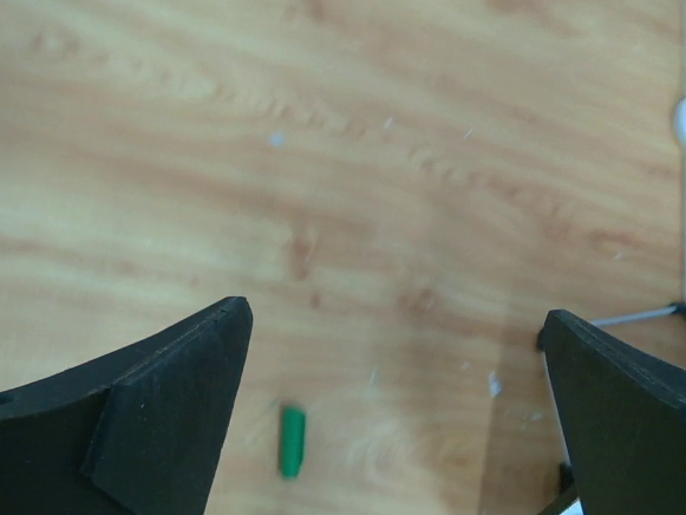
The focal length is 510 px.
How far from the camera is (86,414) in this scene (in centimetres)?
7.7

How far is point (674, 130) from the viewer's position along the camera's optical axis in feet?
1.434

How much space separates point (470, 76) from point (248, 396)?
0.286m

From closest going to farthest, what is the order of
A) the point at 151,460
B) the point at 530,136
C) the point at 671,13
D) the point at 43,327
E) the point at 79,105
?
the point at 151,460, the point at 43,327, the point at 79,105, the point at 530,136, the point at 671,13

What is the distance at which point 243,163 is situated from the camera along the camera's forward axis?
0.340 metres

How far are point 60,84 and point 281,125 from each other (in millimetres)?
131

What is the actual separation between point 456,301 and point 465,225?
5.8 centimetres

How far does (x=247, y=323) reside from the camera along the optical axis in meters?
0.153

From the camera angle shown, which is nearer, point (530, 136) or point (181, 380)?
point (181, 380)

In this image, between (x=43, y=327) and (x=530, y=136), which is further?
(x=530, y=136)

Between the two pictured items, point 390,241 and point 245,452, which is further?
point 390,241

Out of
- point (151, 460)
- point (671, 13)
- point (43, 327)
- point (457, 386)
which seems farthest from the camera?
point (671, 13)

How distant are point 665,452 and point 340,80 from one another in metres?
0.333

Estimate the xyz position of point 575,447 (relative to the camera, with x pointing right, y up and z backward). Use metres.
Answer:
(0.055, -0.045, -0.115)

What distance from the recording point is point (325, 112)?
14.10 inches

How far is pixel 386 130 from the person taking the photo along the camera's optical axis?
368mm

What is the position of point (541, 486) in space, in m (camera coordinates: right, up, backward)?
(0.145, -0.167, -0.358)

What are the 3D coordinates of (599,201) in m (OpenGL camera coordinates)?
(0.214, 0.047, -0.405)

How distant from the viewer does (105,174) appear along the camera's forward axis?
0.320 metres

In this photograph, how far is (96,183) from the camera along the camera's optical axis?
1.044 ft

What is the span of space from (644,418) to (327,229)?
276mm

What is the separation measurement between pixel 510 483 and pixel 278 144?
11.32 inches

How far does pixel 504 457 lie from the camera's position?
35.5 cm
